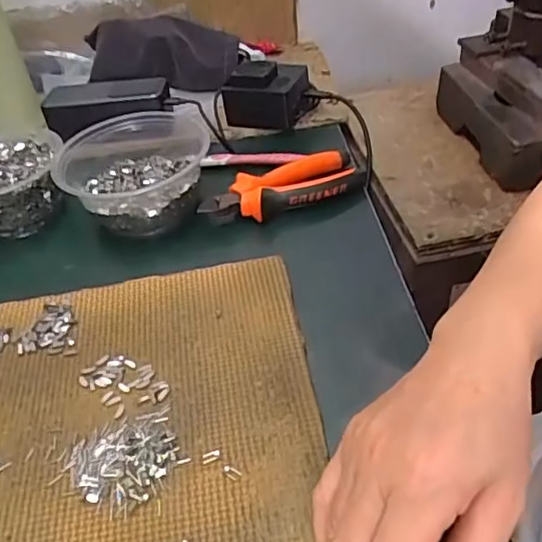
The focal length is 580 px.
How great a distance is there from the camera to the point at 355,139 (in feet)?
2.044

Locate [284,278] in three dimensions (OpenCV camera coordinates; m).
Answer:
(0.010, 0.005, 0.449)

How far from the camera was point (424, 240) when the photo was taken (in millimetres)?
505

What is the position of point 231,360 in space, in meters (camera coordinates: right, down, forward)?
(-0.026, 0.060, 0.392)

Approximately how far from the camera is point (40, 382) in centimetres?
39.9

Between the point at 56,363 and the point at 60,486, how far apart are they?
0.315 ft

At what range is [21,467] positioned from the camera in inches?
13.88

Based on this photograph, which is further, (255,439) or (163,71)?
(163,71)

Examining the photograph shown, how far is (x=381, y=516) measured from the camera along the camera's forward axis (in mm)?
238

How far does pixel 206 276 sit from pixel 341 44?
47.7 centimetres

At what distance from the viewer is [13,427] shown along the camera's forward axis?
14.77 inches

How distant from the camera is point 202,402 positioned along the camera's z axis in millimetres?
371

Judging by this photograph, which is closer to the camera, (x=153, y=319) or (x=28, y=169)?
(x=153, y=319)

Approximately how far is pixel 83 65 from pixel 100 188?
30.3 centimetres

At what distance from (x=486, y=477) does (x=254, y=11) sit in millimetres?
657

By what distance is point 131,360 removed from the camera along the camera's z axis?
399mm

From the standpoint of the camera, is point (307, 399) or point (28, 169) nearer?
point (307, 399)

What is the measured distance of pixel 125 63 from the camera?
72.2 centimetres

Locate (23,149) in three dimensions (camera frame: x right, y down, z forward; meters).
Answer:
(-0.234, -0.115, 0.553)

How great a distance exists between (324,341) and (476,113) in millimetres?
298

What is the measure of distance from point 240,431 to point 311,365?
6.9 cm

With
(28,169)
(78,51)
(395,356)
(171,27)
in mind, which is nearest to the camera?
(395,356)

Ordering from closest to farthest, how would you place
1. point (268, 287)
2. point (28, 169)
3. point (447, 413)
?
point (447, 413) → point (268, 287) → point (28, 169)
